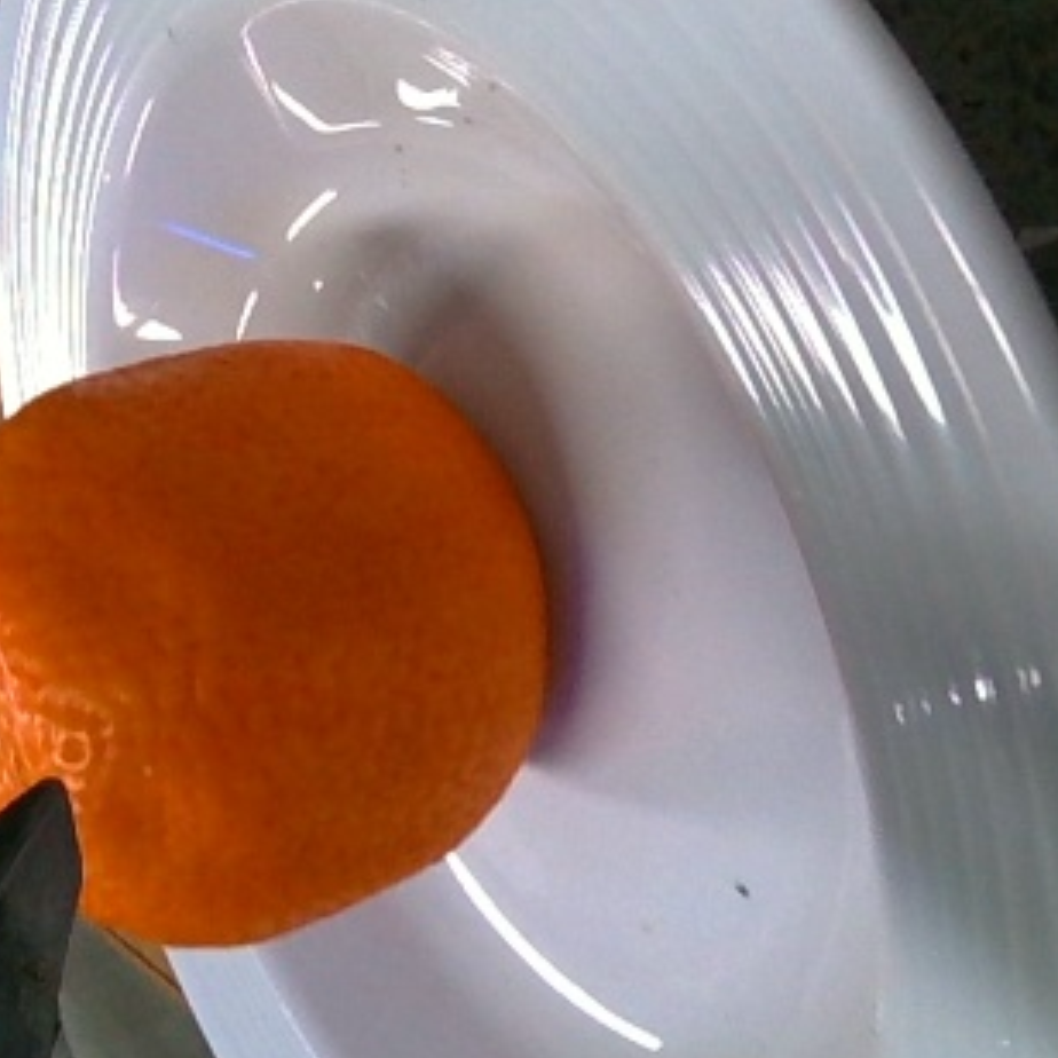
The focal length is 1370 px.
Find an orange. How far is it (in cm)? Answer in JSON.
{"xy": [235, 578], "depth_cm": 14.2}
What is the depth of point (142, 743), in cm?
13.7
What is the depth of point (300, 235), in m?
0.183
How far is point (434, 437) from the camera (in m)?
0.164
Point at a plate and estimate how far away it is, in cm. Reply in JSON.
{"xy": [815, 991], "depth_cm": 14.6}
